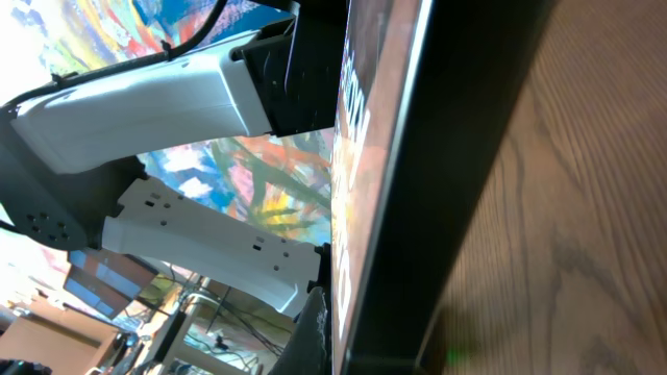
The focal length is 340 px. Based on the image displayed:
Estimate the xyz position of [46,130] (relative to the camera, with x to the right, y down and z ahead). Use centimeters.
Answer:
(-18.9, -3.7, 22.2)

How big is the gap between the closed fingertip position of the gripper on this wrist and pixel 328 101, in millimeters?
131

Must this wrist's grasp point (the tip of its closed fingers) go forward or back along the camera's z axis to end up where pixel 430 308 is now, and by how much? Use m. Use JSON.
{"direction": "back", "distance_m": 0.046}

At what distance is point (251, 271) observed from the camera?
313 mm

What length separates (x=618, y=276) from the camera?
0.28 metres

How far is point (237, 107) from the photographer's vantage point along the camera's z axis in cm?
19.4

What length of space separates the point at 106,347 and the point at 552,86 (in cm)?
346.4

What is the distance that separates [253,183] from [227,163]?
0.366 ft

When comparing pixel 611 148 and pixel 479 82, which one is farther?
pixel 611 148

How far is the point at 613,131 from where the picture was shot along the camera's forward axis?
0.36m

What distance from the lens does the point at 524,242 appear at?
374 millimetres

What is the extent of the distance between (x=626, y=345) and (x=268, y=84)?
32.1cm

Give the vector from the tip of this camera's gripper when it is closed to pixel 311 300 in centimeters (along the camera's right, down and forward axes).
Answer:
(-0.5, -0.6, -1.0)

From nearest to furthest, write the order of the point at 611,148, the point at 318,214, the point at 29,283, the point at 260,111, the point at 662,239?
the point at 260,111
the point at 662,239
the point at 611,148
the point at 318,214
the point at 29,283

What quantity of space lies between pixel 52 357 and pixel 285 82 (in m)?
3.98

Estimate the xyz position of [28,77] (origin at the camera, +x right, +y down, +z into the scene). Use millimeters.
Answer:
(-958, -344, 1063)

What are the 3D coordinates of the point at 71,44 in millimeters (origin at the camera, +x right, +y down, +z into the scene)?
(-730, -399, 943)

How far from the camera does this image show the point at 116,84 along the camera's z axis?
207 mm

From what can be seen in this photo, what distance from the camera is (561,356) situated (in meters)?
0.28

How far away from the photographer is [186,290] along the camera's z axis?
1394 millimetres

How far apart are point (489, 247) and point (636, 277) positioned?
14.6 centimetres

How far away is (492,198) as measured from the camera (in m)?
0.45

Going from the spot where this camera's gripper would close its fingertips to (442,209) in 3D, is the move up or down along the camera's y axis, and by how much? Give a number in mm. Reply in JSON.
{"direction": "up", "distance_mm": 32}

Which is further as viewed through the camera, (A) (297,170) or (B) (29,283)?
(B) (29,283)

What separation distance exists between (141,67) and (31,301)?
3652mm

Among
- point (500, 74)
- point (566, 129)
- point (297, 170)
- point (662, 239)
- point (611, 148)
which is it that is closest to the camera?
point (500, 74)

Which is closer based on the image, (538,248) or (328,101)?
(328,101)
